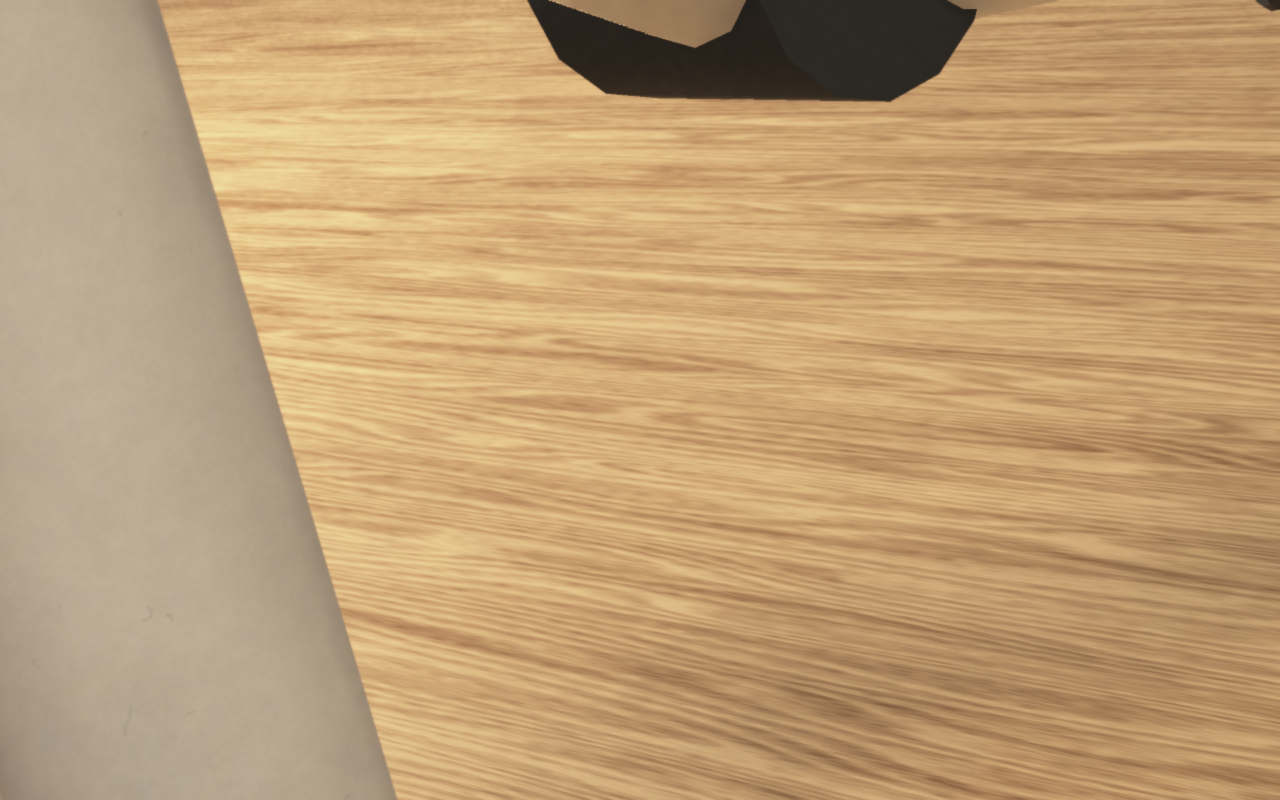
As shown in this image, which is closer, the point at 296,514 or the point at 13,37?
the point at 13,37

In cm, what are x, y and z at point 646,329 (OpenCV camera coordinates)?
(0.3, -3.2, 134.5)

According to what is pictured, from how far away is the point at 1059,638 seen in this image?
0.95 m

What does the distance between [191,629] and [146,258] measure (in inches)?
2.07

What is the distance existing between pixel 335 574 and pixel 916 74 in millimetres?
562

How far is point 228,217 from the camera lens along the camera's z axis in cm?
175.3

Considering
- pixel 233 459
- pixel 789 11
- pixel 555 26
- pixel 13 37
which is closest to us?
pixel 13 37

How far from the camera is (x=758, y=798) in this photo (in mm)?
904

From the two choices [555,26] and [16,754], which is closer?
[16,754]

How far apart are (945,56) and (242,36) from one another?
164.6cm

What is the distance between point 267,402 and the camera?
16.85 inches

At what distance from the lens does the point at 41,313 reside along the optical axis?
1.301 ft

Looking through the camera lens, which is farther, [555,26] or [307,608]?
[555,26]

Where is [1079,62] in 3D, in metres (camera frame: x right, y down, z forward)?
(0.230, -0.176, 1.548)

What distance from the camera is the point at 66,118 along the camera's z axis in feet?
1.29

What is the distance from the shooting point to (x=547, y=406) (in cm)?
128.7

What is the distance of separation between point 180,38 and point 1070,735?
1.57 meters

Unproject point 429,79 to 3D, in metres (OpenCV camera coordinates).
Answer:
(-0.138, -0.210, 1.942)

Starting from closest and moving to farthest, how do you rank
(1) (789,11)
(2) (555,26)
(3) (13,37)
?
(3) (13,37) → (1) (789,11) → (2) (555,26)

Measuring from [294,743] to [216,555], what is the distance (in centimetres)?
3.1

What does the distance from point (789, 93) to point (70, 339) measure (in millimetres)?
287

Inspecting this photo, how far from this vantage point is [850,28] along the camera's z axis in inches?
25.51

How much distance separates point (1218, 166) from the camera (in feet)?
4.37
